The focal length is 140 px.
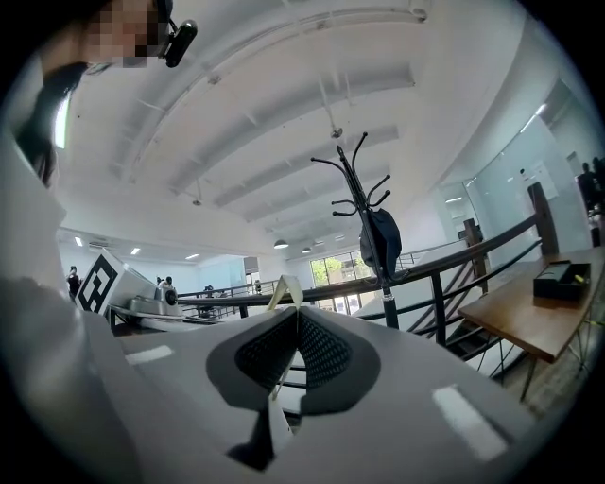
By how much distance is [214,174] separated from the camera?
2.864 m

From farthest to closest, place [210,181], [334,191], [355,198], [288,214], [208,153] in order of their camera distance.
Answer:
[288,214]
[334,191]
[210,181]
[208,153]
[355,198]

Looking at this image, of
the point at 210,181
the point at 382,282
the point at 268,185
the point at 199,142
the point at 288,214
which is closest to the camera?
the point at 382,282

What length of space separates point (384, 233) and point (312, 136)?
115.18 inches

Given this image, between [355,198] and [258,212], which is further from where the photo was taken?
[258,212]

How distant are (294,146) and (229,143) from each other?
1316 millimetres

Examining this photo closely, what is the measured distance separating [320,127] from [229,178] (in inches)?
94.13

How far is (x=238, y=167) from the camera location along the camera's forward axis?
2932mm

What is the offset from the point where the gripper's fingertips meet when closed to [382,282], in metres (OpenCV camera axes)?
(0.325, 0.117, 0.399)

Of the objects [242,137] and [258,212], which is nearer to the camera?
[242,137]

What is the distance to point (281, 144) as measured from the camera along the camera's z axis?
8.533 ft

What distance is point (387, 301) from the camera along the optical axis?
0.489 metres

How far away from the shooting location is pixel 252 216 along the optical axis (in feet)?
16.372

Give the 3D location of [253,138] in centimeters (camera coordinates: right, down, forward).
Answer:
(-89.4, -188.7, 229.0)

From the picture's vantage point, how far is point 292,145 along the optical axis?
2.682 meters

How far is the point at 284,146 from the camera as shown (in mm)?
2669

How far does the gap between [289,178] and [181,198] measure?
3.027 m

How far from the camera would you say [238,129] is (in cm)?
203.2

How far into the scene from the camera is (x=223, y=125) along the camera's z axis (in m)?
1.864

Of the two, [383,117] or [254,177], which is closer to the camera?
[383,117]

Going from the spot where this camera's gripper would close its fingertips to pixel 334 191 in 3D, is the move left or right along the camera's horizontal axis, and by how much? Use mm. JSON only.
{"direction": "right", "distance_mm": 1078}

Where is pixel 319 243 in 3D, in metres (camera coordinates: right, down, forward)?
(0.777, 0.199, 6.282)

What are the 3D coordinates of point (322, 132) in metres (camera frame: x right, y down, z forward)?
(0.432, -2.148, 2.490)

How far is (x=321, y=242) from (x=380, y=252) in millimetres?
5787

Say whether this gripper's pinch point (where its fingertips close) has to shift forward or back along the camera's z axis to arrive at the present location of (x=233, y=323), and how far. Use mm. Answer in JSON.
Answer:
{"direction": "back", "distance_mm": 36}

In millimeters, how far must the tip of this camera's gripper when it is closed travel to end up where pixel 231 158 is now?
3397

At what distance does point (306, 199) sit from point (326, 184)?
31.58 inches
